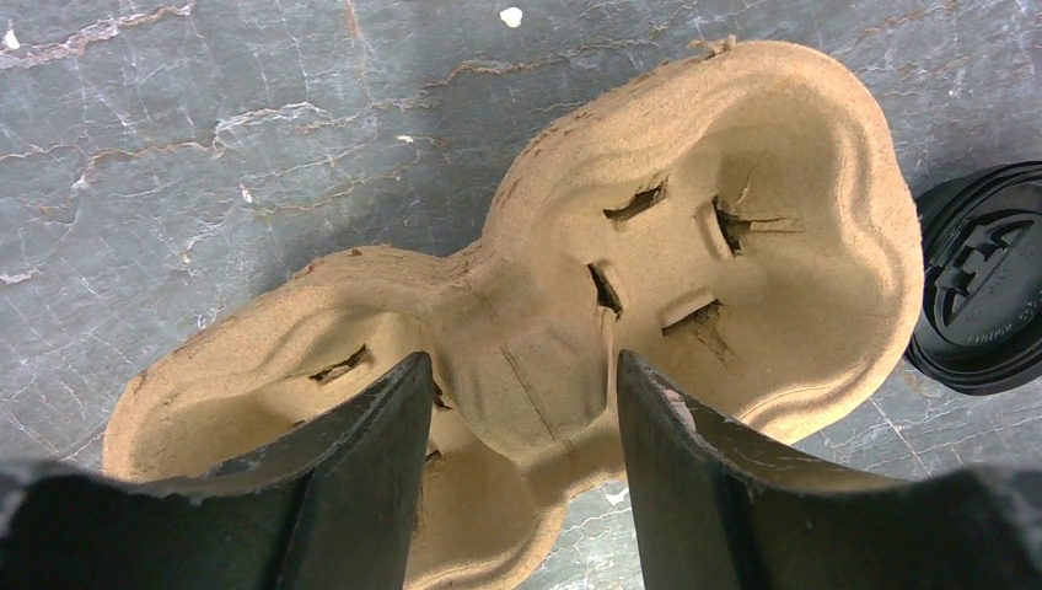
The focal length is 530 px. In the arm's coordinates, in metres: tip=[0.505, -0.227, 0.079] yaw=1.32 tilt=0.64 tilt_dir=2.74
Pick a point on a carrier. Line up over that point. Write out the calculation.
Carrier: pixel (762, 197)
Going straight down, the gripper lands at: (522, 362)
Error right in the picture ≈ 0.072 m
Error up in the picture ≈ 0.045 m
Picture right, in the arm's axes = (cos(yaw), sin(yaw)) = (cos(1.32), sin(1.32)) = (0.248, 0.969)
Picture up, in the arm's axes = (-sin(yaw), cos(yaw)) = (-0.969, 0.248)
Move = error right · picture right + error up · picture up = 0.072 · (0.248, 0.969) + 0.045 · (-0.969, 0.248) = (-0.026, 0.081) m
Goal = tip + move = (0.505, -0.227) + (-0.026, 0.081) = (0.479, -0.146) m
Distance to move = √((-0.026)² + 0.081²) = 0.085 m
Already lined up (within 0.02 m)? 0.085 ≥ 0.02, so no
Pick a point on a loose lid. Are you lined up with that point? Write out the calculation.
Loose lid: pixel (983, 283)
Going straight down, the gripper lands at: (522, 362)
Error right in the picture ≈ 0.189 m
Error up in the picture ≈ 0.007 m
Picture right, in the arm's axes = (cos(yaw), sin(yaw)) = (cos(1.32), sin(1.32)) = (0.248, 0.969)
Picture up, in the arm's axes = (-sin(yaw), cos(yaw)) = (-0.969, 0.248)
Move = error right · picture right + error up · picture up = 0.189 · (0.248, 0.969) + 0.007 · (-0.969, 0.248) = (0.040, 0.185) m
Goal = tip + move = (0.505, -0.227) + (0.040, 0.185) = (0.545, -0.042) m
Distance to move = √(0.040² + 0.185²) = 0.189 m
Lined up (within 0.02 m)? 0.189 ≥ 0.02, so no
